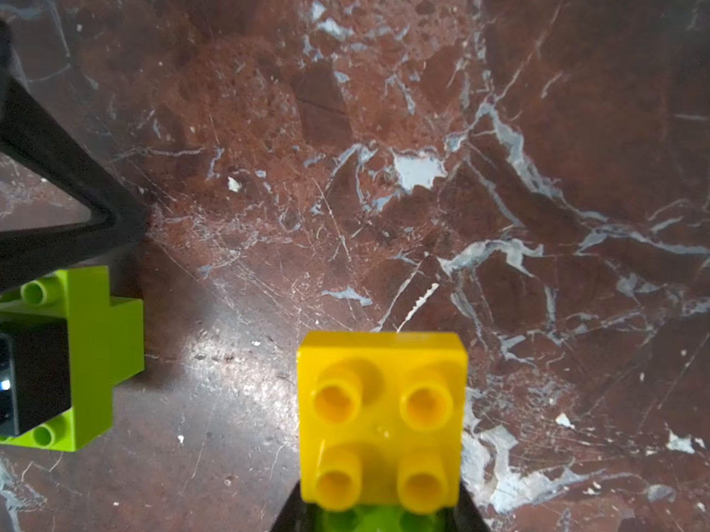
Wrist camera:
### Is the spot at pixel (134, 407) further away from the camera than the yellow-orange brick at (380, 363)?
Yep

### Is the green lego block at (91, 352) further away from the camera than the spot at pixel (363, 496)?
Yep

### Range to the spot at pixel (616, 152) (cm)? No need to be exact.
About 14 centimetres

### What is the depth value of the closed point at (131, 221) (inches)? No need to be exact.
About 6 inches

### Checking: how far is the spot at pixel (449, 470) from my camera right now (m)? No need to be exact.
About 0.07 metres

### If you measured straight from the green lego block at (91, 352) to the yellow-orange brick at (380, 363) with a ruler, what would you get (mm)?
About 132 millimetres

